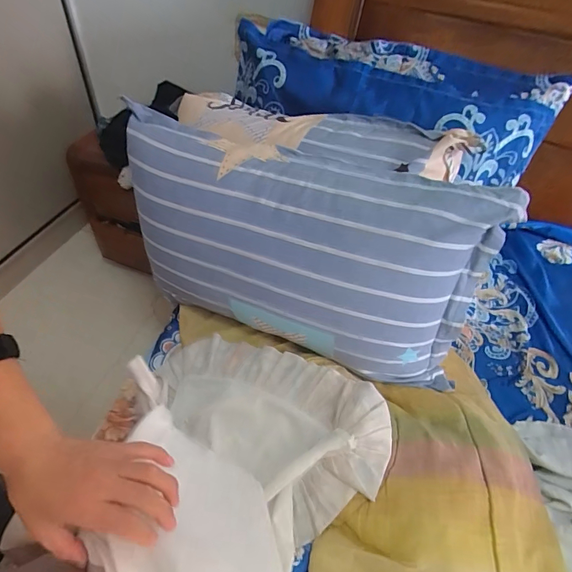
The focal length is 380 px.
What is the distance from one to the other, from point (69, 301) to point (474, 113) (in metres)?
1.482

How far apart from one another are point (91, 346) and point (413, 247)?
4.126 feet

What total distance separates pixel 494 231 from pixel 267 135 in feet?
1.625

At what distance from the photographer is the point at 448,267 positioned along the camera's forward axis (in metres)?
0.582

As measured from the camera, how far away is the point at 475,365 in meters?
0.847

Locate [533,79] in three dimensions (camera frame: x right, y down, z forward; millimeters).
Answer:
(573, -477, 923)

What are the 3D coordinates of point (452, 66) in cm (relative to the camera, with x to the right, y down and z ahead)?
(40.7, -53.7, 97.2)

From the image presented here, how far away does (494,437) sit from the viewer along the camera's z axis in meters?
0.619

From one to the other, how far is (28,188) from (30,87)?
354 millimetres

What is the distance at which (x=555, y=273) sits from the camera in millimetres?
1063

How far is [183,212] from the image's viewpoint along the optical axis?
664 millimetres

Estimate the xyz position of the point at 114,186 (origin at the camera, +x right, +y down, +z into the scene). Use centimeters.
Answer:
(-59.2, -34.3, 130.5)

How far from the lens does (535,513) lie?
1.858ft

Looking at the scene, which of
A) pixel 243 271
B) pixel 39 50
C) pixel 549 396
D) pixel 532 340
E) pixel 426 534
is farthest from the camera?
pixel 39 50

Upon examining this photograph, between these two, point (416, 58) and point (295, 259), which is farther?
point (416, 58)

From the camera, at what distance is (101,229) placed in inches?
56.45

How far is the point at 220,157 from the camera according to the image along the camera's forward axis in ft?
2.148

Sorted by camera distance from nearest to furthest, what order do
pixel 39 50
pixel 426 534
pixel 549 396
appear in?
1. pixel 426 534
2. pixel 549 396
3. pixel 39 50

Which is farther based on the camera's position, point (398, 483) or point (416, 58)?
point (416, 58)

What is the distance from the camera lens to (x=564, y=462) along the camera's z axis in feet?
2.085

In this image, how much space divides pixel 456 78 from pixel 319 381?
0.817 meters

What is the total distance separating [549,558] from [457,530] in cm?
14.9

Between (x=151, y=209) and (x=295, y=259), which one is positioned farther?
(x=151, y=209)
